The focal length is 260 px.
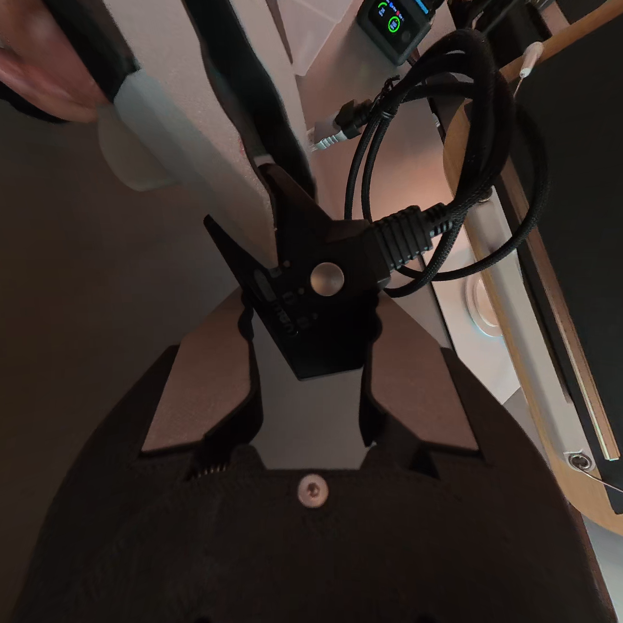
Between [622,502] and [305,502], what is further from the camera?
[622,502]

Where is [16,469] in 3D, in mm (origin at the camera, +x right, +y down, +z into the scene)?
(-126, 68, 112)

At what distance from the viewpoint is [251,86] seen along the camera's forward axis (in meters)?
0.10

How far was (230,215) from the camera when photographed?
8.6cm

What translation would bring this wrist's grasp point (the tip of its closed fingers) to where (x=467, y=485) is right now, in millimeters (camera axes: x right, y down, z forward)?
(33, 50, -98)

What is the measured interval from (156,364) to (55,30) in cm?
10.3

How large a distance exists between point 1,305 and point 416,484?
0.18 m

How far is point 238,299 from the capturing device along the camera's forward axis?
0.383ft

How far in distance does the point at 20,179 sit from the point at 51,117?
0.04m

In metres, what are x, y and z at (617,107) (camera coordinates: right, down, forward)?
(0.175, -0.117, 0.149)

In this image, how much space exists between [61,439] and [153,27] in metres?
0.16

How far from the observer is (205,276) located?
0.548 ft

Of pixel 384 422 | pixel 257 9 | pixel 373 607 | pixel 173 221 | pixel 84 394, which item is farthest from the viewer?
pixel 173 221

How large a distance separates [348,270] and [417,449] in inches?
2.66

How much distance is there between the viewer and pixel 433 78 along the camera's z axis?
1.090 feet

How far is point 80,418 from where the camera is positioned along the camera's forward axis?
12.5 cm

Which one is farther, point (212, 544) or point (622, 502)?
point (622, 502)

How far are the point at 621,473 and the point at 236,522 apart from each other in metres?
0.26

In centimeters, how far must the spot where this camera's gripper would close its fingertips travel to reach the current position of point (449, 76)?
39.4

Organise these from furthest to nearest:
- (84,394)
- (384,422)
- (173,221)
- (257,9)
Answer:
(173,221)
(84,394)
(257,9)
(384,422)

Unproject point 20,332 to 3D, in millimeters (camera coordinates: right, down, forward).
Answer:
(-134, 10, 120)

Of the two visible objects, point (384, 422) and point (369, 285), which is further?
point (369, 285)

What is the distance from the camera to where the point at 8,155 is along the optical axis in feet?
0.43

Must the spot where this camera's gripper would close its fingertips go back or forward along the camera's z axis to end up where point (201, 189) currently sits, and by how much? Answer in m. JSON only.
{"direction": "back", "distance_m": 0.072}

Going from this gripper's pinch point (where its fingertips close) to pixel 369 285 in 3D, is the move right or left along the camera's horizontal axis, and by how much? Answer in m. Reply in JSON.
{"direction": "right", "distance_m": 0.025}

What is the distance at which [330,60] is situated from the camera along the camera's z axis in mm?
271

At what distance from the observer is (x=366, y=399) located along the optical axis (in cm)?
7.4
